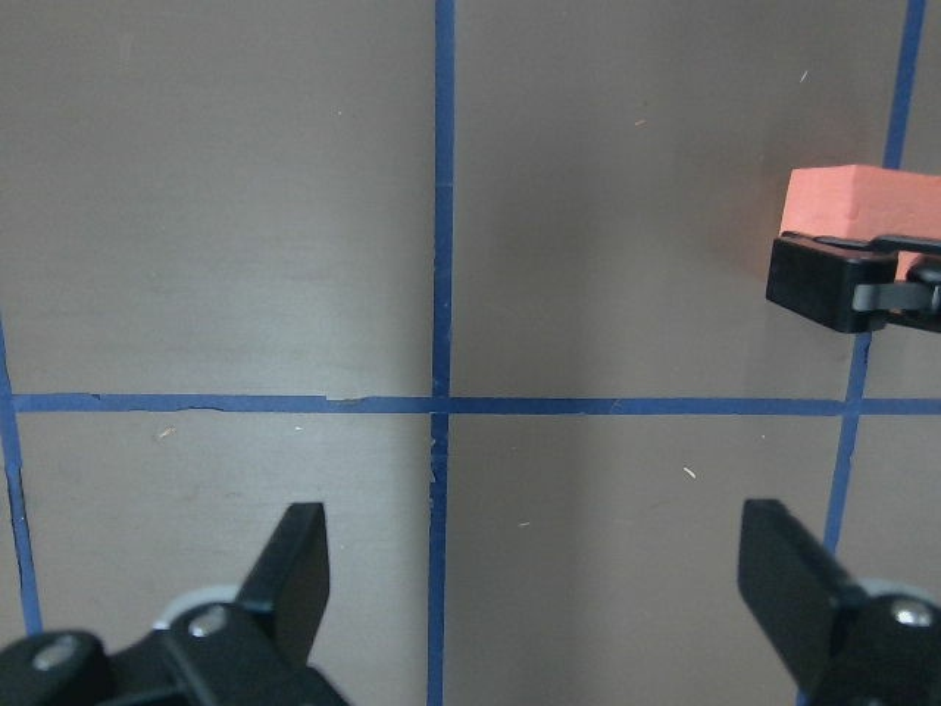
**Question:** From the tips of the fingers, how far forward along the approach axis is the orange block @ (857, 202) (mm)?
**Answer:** Moving straight along its axis, the tool tip reaches the level of the orange block @ (857, 202) after 174 mm.

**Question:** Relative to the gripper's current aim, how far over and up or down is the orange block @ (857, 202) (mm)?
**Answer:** You point straight at the orange block @ (857, 202) after moving 155 mm right and 73 mm up.

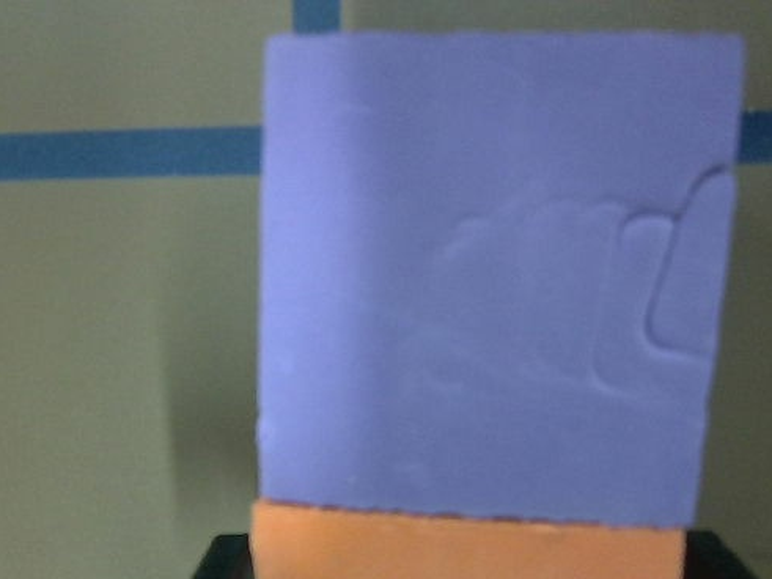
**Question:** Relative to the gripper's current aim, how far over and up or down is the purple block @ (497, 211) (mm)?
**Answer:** You point straight at the purple block @ (497, 211) after moving 0 mm right and 72 mm up.

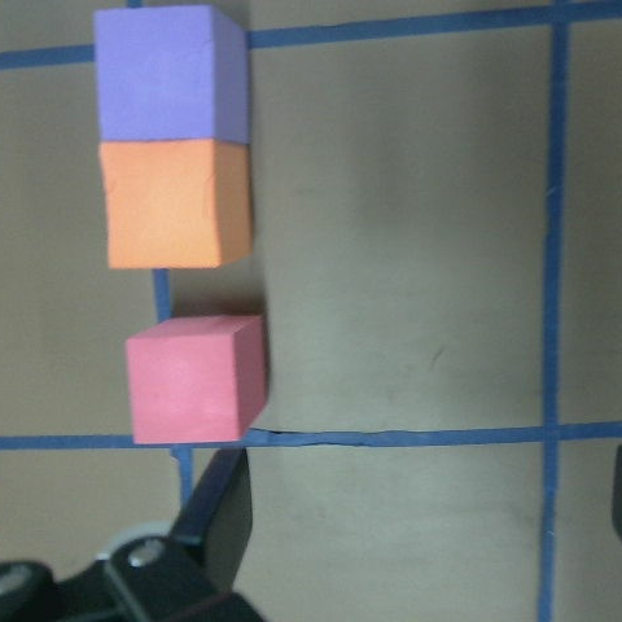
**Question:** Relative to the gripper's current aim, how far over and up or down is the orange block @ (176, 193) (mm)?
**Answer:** You point straight at the orange block @ (176, 193) after moving 118 mm left and 65 mm up.

